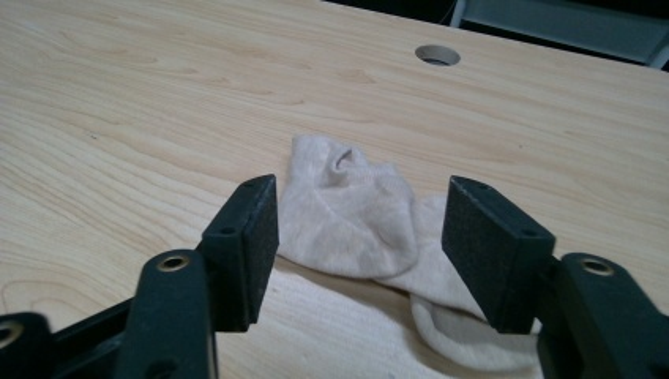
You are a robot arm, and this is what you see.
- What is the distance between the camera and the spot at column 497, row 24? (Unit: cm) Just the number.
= 147.4
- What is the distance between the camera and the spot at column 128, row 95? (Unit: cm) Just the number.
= 30.2
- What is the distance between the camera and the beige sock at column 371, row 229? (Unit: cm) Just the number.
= 18.5
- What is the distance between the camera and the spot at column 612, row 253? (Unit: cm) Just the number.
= 21.1
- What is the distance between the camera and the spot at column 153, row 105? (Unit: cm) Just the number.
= 29.4
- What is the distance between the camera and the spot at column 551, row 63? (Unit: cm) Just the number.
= 38.2
